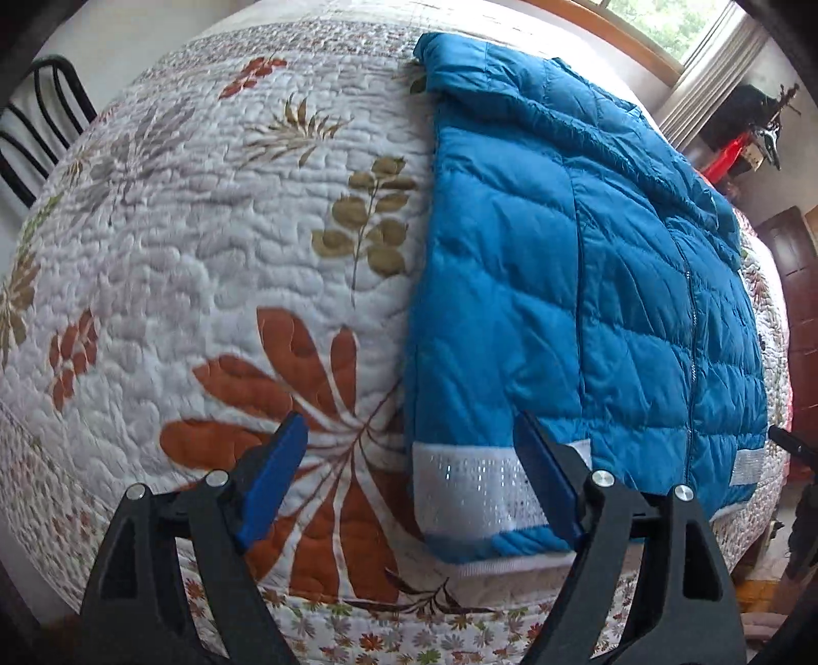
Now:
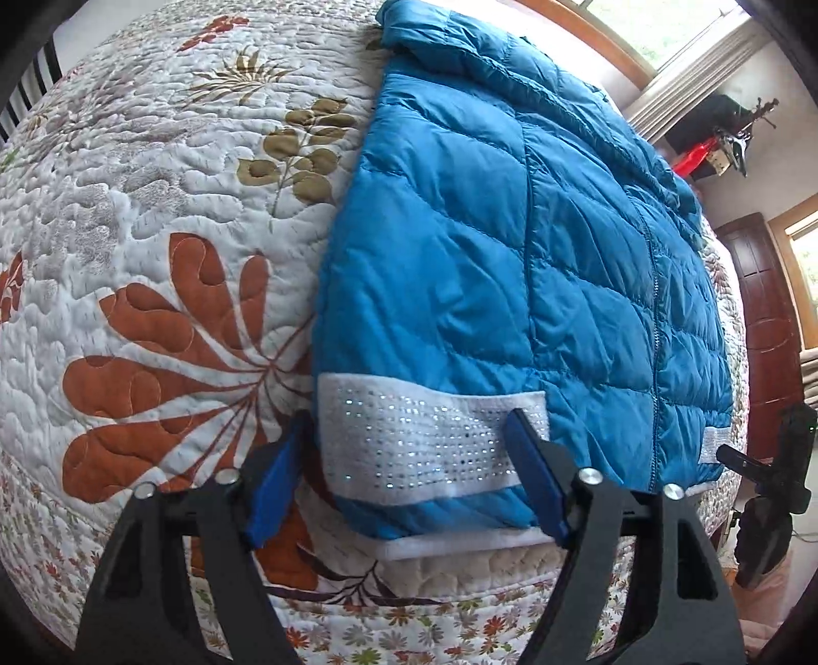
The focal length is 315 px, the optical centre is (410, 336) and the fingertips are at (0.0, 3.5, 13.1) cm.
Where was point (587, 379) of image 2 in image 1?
[628, 424]
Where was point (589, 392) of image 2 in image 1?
[629, 434]
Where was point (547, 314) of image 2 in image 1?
[595, 370]
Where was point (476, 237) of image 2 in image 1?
[535, 307]
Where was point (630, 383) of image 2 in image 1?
[665, 423]
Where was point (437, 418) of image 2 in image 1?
[503, 470]
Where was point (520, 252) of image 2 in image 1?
[573, 313]
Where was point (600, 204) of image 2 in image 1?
[644, 251]
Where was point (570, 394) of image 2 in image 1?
[612, 439]
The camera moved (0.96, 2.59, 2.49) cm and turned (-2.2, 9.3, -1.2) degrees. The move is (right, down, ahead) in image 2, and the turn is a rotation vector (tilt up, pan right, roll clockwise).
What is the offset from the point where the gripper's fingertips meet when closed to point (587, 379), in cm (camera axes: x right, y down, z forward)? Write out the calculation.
In image 1: (628, 424)
Lens distortion: too large to triangulate
Estimated depth ~ 14.3 cm
Right of the camera ~ 9.1 cm
Down from the camera ~ 2.2 cm
From the fingertips = (right, down, depth) - fingertips = (9.1, 2.2, 14.3) - (0.0, 3.5, 13.1) = (9.1, -1.3, 1.2) cm
Between the fingers? no
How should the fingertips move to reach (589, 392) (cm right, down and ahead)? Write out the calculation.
In image 1: (629, 434)
Lens distortion: too large to triangulate
Estimated depth ~ 14.2 cm
Right of the camera ~ 9.2 cm
Down from the camera ~ 2.9 cm
From the fingertips = (right, down, depth) - fingertips = (9.2, 2.9, 14.2) - (0.0, 3.5, 13.1) = (9.2, -0.6, 1.1) cm
Between the fingers? no
